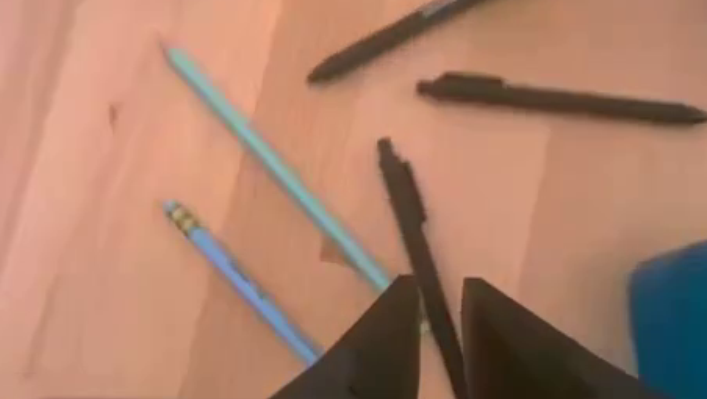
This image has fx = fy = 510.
Find the distance between the black pen at pixel (412, 230) and the camera. No need to be exact.
The estimated depth of the black pen at pixel (412, 230) from the camera is 227 millimeters.

What distance separates the black pen at pixel (412, 230) from the spot at (521, 222)? No need to be exact.
Measured in 3D, the distance from the black pen at pixel (412, 230) to the spot at (521, 222) is 53 millimeters.

How far back from the lens is the spot at (233, 376)? No need to be exact.
The distance from the camera to the spot at (233, 376) is 223 millimeters.

